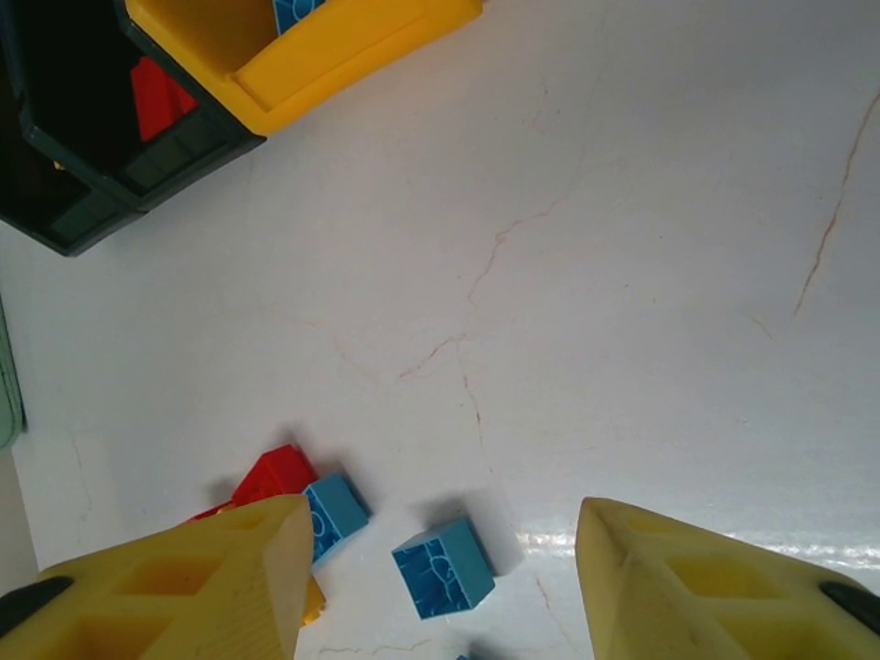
<question>Hauling the loose blue brick near [443, 569] over to the red brick near [277, 475], which side of the loose blue brick near [443, 569] is the trailing side, left or right?</question>
<answer>right</answer>
<question>Along the image's horizontal, which way should someone push the red brick near [277, 475] to move it toward the loose blue brick near [443, 569], right or left?</question>
<answer>right</answer>
